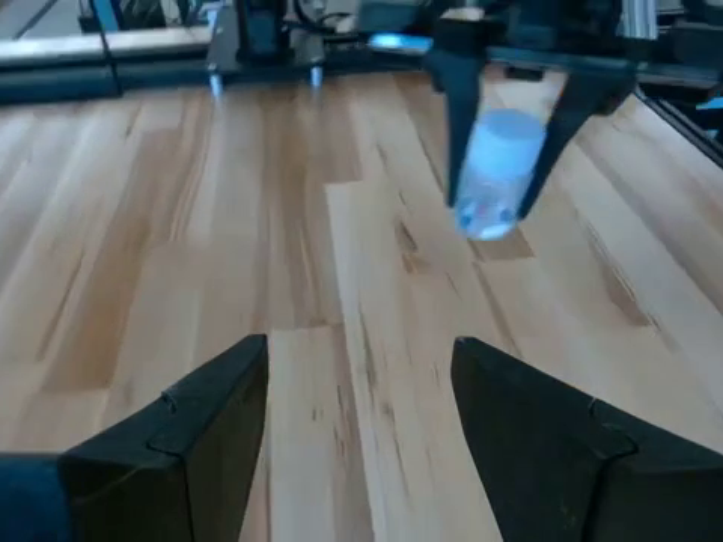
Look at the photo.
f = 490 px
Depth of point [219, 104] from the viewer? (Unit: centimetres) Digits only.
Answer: 48.9
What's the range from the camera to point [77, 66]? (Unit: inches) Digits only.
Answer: 20.3
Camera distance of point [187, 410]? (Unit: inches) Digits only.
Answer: 2.7
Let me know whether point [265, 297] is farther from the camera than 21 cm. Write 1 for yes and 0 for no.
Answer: 1
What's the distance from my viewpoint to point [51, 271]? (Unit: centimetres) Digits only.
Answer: 31.6
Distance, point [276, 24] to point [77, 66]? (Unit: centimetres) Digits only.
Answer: 22.9
